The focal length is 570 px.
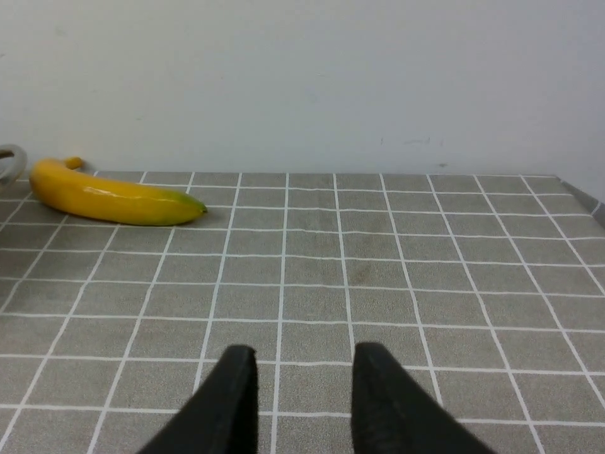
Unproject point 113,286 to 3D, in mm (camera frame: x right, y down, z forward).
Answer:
(-141, 44, 423)

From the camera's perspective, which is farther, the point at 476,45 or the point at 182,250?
the point at 476,45

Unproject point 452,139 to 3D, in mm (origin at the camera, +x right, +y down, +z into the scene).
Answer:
(152, -89, 588)

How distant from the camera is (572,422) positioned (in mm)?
324

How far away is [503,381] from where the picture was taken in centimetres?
35.1

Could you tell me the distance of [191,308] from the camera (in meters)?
0.403

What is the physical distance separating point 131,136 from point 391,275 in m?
0.309

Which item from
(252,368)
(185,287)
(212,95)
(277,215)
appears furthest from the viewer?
(212,95)

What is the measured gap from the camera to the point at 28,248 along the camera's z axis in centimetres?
46.2

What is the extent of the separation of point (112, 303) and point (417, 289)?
223 millimetres

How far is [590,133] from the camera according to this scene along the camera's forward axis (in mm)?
584

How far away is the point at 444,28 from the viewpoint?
52.7cm

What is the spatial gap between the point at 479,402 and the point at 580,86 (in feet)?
1.187

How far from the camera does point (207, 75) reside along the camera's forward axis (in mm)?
549

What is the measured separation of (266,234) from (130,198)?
11.9 cm

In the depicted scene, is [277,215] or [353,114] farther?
[353,114]

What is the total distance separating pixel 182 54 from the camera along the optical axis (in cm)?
53.8

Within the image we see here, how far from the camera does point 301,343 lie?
375 millimetres

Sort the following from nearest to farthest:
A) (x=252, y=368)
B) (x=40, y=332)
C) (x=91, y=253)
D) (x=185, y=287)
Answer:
(x=252, y=368) → (x=40, y=332) → (x=185, y=287) → (x=91, y=253)

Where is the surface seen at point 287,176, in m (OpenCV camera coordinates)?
(-0.015, -0.052, 0.590)

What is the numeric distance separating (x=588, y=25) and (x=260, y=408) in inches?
17.58

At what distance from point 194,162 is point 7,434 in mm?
346
